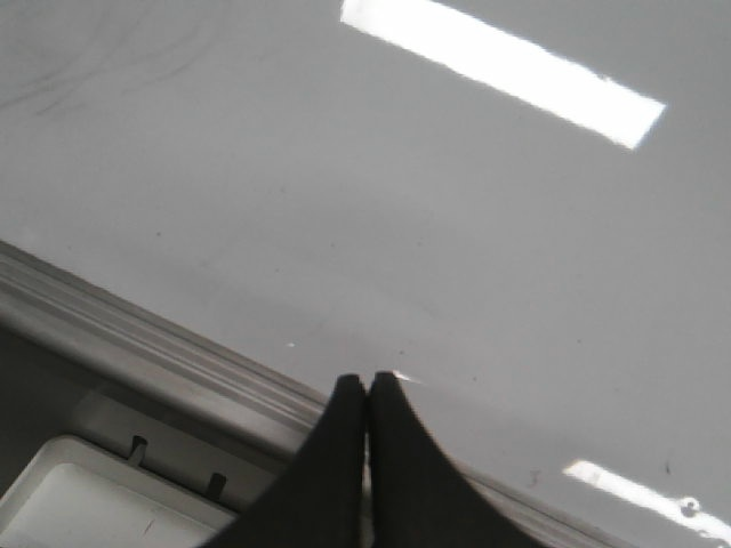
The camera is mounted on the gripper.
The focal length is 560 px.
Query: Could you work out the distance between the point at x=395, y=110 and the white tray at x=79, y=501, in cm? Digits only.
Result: 24.1
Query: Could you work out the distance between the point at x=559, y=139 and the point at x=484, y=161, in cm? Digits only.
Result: 2.5
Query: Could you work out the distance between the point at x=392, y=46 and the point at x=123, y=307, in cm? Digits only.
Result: 11.1
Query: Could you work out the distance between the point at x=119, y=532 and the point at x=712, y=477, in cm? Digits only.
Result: 25.4
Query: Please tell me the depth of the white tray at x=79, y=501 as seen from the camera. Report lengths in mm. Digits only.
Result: 271
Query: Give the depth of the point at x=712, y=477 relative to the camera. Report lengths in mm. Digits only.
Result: 173
